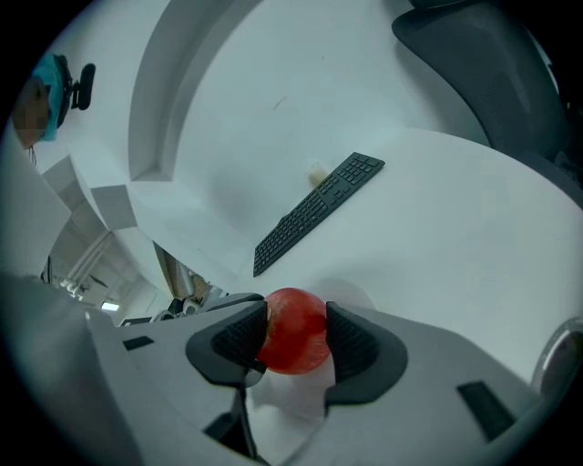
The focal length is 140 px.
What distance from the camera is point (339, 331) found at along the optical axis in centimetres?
8.3

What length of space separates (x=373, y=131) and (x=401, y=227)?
0.337 m

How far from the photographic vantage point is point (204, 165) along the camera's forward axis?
49.1 centimetres

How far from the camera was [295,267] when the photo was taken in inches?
11.57

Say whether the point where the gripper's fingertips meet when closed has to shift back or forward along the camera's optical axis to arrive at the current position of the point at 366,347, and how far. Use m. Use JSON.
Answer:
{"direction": "back", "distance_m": 0.051}

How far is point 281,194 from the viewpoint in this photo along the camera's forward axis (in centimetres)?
52.0

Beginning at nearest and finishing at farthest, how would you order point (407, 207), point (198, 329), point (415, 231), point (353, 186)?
point (198, 329) → point (415, 231) → point (407, 207) → point (353, 186)

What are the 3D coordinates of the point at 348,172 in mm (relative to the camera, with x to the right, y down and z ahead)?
(138, -150, 313)

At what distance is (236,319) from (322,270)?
17.9 cm

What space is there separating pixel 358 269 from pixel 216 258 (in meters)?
0.624

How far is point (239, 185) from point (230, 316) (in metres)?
0.550

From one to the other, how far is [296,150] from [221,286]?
0.927m

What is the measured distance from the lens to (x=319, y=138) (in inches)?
14.33

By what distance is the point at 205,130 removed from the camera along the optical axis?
15.44 inches

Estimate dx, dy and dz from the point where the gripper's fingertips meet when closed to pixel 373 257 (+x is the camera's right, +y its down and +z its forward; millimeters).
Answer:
(117, -20, 63)

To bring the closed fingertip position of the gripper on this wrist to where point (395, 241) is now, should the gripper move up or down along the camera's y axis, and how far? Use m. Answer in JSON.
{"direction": "up", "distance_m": 0.041}

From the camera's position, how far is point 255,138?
1.299 feet

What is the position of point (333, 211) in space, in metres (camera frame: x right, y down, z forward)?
(0.093, -0.048, 0.304)

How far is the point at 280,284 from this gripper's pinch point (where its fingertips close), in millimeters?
203

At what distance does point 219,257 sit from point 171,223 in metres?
0.283

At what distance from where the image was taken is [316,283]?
22.1 centimetres

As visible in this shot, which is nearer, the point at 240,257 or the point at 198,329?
the point at 198,329

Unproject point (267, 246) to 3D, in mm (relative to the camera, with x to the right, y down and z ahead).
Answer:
(-80, 43, 429)

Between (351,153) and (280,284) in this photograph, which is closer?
(280,284)

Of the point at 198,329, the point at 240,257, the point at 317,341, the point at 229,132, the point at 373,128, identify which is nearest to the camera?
the point at 198,329

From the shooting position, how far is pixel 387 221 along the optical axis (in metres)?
0.181
